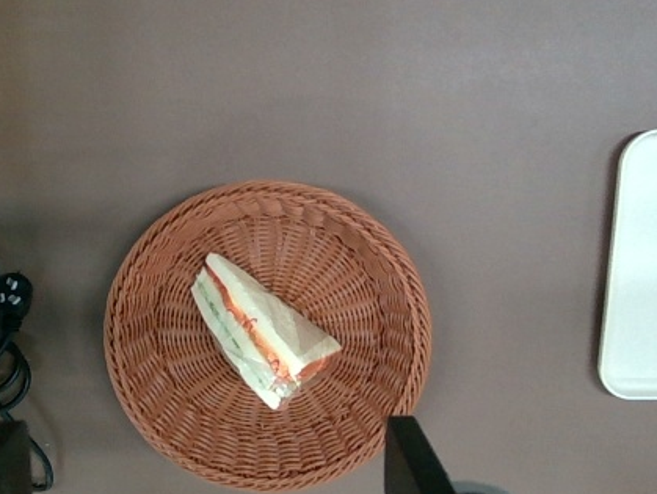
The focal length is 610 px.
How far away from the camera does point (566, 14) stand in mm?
556

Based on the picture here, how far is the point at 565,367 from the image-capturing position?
63.2cm

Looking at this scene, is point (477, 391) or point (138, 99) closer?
point (138, 99)

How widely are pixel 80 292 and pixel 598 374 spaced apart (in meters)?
0.52

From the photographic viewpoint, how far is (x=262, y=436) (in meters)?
0.61

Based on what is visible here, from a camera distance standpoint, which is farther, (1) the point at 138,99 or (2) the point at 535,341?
(2) the point at 535,341

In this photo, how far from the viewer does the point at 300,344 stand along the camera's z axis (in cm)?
50.5

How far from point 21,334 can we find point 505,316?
481 millimetres

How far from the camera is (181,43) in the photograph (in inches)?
21.24

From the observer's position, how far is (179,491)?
2.092ft

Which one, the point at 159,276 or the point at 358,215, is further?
the point at 159,276

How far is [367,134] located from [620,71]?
0.24m

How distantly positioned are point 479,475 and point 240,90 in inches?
18.16

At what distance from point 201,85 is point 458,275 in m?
0.30

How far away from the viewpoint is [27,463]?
0.14m

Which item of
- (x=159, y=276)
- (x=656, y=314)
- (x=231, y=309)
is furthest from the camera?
(x=656, y=314)

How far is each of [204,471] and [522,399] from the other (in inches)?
12.79

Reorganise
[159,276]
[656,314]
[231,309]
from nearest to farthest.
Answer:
[231,309] → [159,276] → [656,314]

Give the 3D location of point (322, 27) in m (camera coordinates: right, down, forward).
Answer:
(-0.006, -0.199, 0.545)

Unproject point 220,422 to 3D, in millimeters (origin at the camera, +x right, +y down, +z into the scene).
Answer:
(-109, 175, 607)

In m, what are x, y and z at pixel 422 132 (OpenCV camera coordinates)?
(0.087, -0.107, 0.571)

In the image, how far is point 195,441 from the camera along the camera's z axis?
586 mm

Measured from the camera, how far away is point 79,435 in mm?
616
